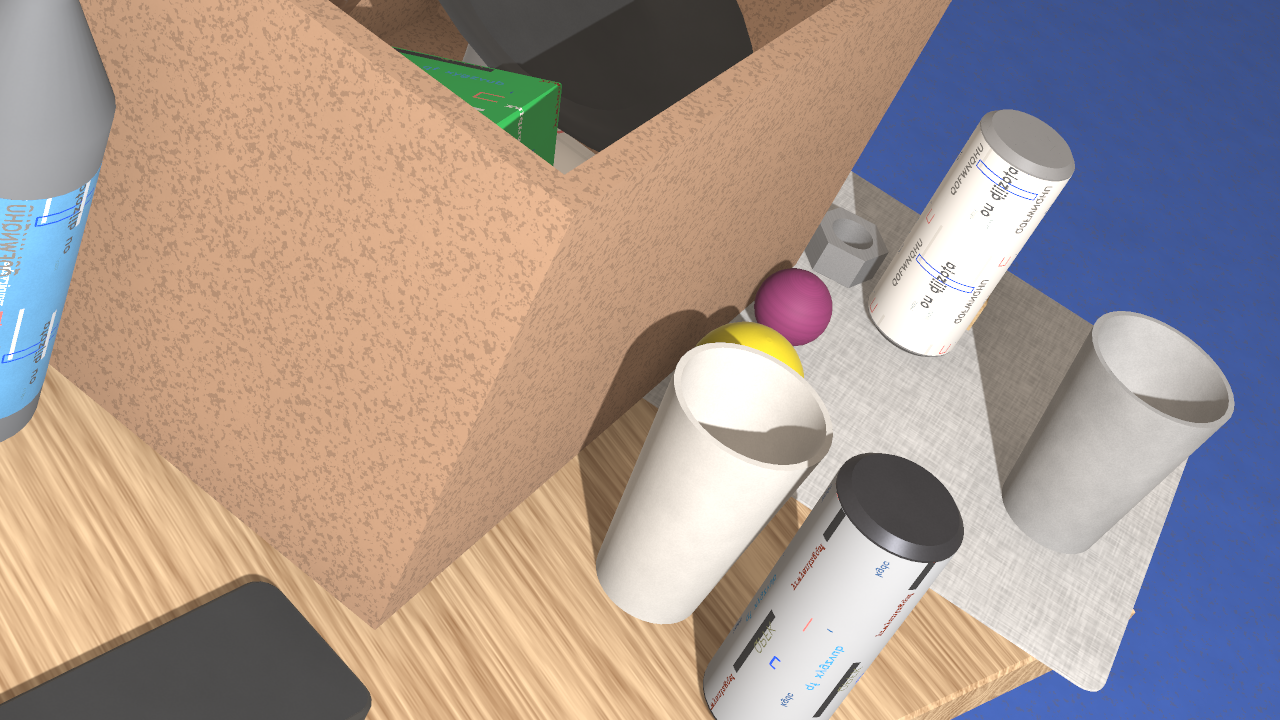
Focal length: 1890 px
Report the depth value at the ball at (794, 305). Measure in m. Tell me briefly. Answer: 0.94 meters or so.
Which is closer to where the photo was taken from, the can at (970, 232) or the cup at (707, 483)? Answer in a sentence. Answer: The nearer one is the cup.
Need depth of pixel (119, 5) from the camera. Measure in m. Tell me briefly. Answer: About 0.67 meters from the camera.
